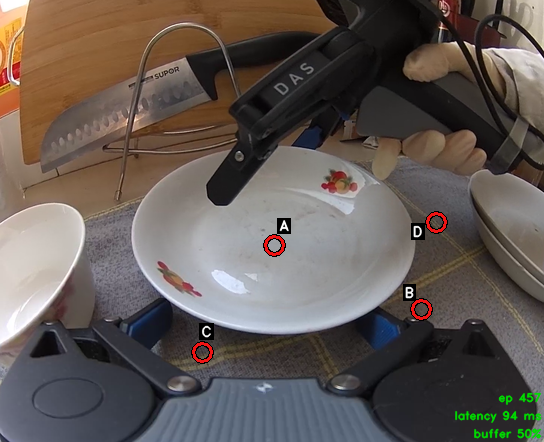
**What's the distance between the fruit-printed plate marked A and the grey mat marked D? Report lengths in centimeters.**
15.0 centimeters.

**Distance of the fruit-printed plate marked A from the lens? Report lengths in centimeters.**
18.7 centimeters.

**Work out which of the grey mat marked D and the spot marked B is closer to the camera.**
The spot marked B.

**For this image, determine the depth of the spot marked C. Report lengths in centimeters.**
13.0 centimeters.

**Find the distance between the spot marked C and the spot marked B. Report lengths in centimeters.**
13.2 centimeters.

